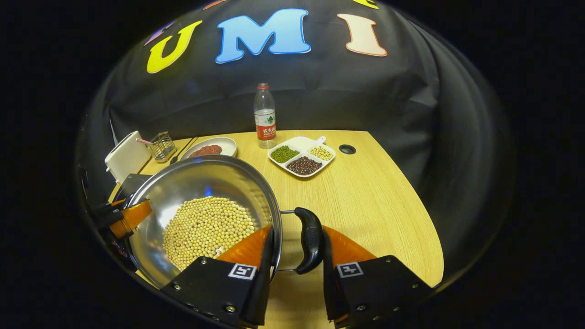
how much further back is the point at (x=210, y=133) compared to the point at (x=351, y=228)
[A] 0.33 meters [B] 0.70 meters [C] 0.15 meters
[A]
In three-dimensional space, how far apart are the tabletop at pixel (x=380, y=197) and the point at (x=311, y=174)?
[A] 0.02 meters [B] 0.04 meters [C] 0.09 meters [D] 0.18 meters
[D]
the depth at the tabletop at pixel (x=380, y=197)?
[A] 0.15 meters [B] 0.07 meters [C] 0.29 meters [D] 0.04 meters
[C]
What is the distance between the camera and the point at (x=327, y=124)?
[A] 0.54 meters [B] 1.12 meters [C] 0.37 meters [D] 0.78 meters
[A]
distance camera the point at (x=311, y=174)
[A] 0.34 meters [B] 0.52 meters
[A]
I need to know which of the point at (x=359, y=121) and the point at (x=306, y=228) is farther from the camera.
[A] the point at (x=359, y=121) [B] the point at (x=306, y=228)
[A]
